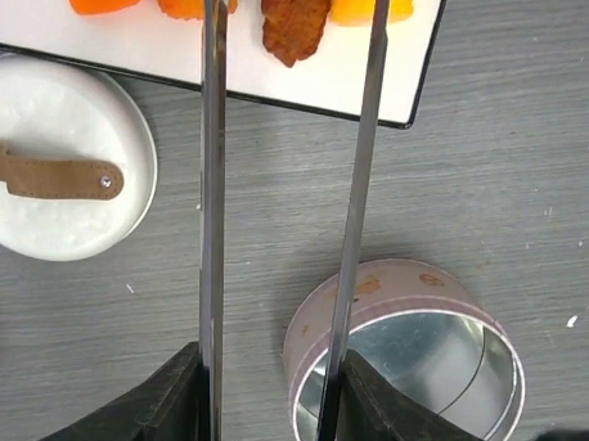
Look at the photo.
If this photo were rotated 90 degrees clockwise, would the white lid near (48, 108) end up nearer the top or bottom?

Top.

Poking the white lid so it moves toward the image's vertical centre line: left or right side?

Left.

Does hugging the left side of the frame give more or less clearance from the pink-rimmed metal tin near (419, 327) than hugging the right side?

More.

